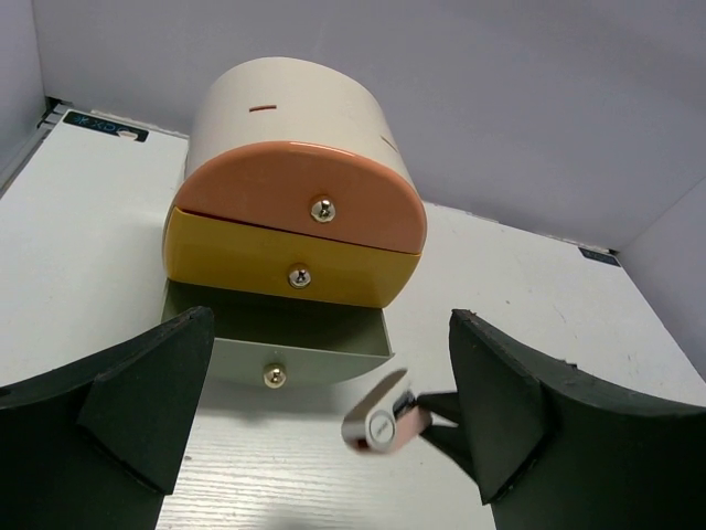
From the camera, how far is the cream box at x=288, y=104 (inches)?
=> 14
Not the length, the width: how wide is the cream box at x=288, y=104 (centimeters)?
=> 22
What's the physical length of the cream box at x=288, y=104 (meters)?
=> 0.31
